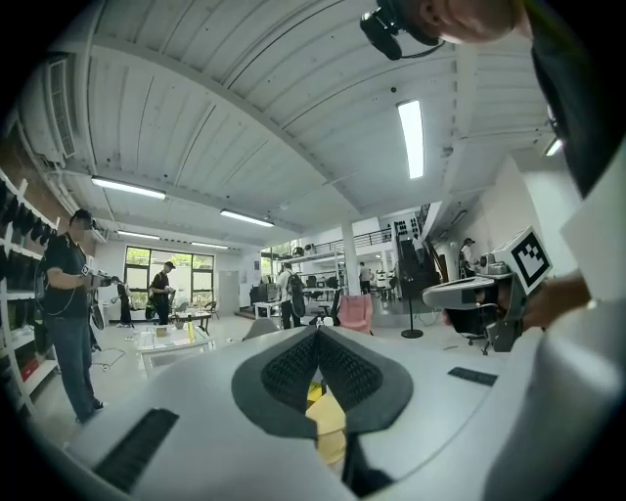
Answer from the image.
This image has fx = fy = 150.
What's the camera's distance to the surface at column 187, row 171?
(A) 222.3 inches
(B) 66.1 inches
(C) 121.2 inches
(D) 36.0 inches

B

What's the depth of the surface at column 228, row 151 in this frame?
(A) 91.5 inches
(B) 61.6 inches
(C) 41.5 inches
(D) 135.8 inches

B

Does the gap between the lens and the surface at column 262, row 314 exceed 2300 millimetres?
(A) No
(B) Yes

B

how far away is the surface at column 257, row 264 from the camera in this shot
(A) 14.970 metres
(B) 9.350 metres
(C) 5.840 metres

C

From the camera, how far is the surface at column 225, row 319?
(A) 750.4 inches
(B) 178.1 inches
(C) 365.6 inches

B

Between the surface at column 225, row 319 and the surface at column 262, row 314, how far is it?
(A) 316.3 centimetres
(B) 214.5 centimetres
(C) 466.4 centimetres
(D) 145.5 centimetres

B

